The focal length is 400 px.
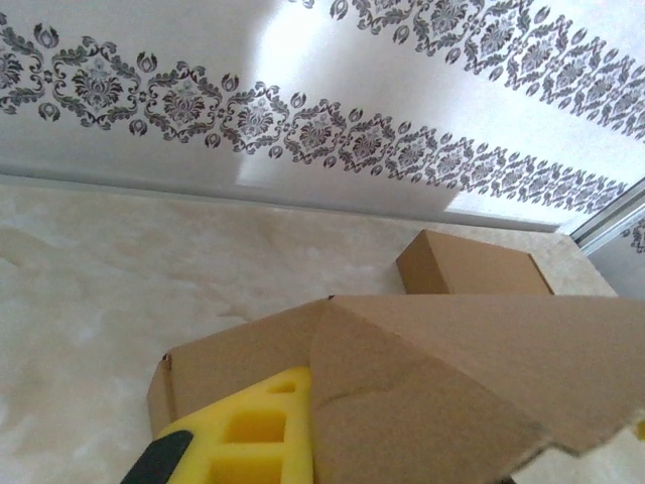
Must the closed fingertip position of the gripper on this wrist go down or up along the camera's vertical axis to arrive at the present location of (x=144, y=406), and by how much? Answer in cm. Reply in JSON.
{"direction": "down", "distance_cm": 6.0}

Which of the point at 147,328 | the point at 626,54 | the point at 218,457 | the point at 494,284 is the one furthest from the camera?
the point at 626,54

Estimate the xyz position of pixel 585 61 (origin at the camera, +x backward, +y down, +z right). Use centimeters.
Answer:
(-39.2, -18.5, 27.0)

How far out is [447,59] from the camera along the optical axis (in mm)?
347

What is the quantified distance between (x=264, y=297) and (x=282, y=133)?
149mm

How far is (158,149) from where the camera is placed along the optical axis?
334 millimetres

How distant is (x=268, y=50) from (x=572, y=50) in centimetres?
29.9

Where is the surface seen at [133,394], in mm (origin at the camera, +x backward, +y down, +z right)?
(-231, 88, -107)

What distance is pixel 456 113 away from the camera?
1.313 feet

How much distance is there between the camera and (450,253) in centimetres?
37.3

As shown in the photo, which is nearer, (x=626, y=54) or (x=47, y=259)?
(x=47, y=259)

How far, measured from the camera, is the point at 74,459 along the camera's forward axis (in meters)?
0.200

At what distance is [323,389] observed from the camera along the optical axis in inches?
3.11

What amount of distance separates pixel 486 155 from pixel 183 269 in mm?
367

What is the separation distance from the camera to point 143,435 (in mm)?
220

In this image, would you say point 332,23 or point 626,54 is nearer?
point 332,23

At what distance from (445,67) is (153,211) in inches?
11.12

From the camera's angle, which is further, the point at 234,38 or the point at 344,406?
the point at 234,38

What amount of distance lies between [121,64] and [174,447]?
0.943ft

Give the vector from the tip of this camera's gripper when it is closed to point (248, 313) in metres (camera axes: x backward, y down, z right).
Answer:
(-0.205, 0.017, -0.052)

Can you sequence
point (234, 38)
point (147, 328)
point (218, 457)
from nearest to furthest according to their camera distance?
point (218, 457)
point (147, 328)
point (234, 38)

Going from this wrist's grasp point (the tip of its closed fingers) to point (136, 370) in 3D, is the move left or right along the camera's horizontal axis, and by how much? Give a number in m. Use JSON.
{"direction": "left", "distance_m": 0.110}

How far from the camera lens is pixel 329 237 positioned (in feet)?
1.289

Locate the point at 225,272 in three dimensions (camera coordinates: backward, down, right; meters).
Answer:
(-0.313, 0.022, -0.071)

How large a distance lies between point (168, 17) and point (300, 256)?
20.7 centimetres

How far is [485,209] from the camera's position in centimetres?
55.6

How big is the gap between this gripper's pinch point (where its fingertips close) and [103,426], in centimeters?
18.0
